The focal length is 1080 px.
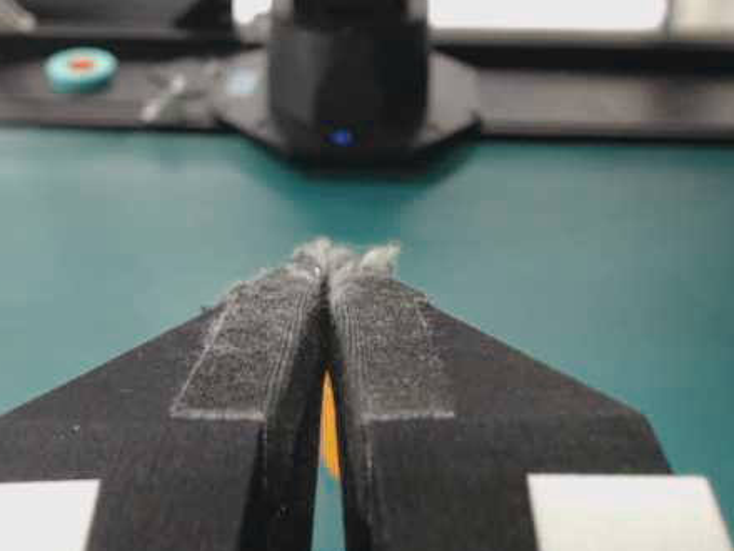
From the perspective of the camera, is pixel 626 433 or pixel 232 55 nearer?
pixel 626 433

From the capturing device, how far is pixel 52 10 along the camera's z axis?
5.304 feet

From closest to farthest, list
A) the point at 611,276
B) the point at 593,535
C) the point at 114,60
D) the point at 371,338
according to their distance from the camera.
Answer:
the point at 593,535 → the point at 371,338 → the point at 611,276 → the point at 114,60

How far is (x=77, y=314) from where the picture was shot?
2.040ft

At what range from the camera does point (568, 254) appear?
0.711 meters

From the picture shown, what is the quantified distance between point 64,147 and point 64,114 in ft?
0.174

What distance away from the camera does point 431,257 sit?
0.697 meters

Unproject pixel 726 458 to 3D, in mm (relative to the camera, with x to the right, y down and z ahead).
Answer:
(181, 92, 555)

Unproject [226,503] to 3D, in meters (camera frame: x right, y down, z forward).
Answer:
(-0.011, 0.018, 0.084)

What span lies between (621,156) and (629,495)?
2.569 ft

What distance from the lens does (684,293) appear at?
680 mm

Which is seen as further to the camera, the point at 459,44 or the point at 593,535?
the point at 459,44

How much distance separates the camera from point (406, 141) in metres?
0.778

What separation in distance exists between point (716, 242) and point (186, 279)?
13.91 inches

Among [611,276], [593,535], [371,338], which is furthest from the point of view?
[611,276]

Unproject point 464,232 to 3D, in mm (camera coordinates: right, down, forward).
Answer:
(65, -28, 726)

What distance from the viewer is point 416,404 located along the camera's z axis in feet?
0.320

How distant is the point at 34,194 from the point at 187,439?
2.260 ft

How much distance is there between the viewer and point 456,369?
0.107 m

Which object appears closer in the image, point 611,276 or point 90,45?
point 611,276

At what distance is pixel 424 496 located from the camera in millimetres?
83

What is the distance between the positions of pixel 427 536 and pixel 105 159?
743 millimetres

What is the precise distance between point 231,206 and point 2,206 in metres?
0.154
